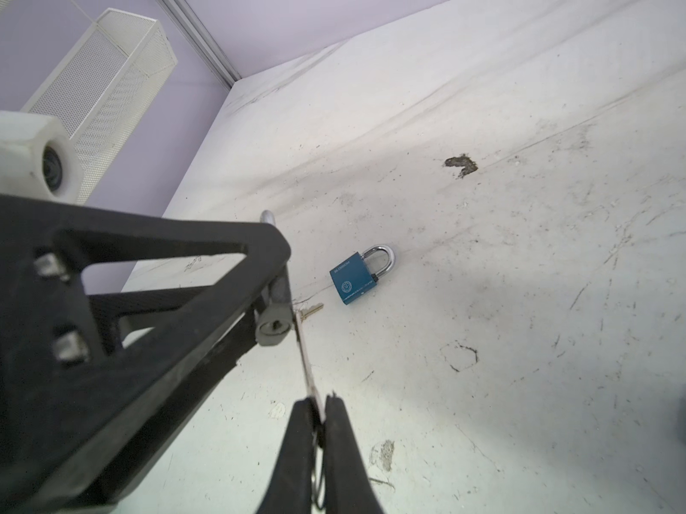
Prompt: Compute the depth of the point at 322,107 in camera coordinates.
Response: About 439 millimetres

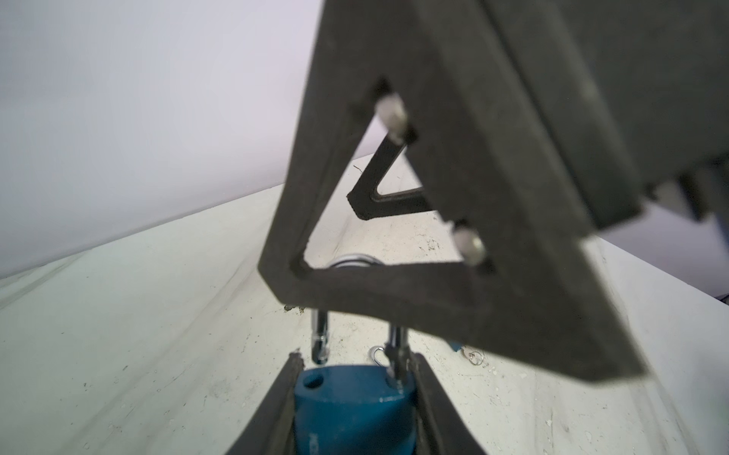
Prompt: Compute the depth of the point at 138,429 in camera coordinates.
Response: About 255 millimetres

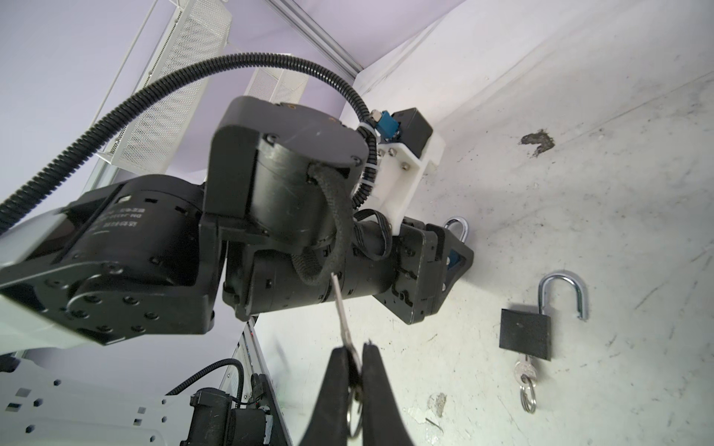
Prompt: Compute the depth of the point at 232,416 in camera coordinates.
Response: About 372 millimetres

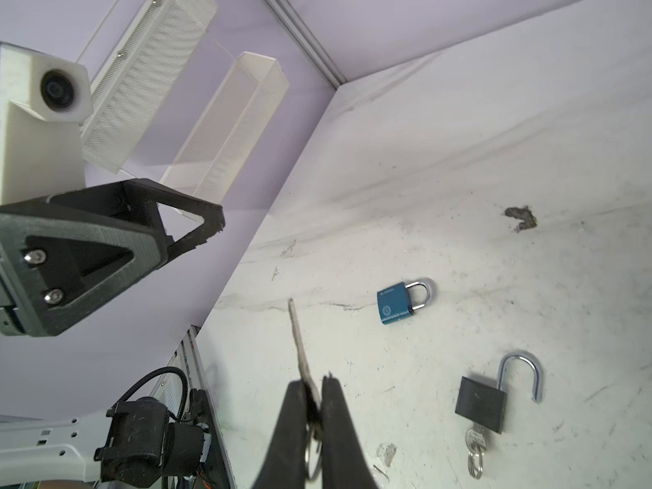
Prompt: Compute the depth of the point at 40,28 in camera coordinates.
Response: About 421 millimetres

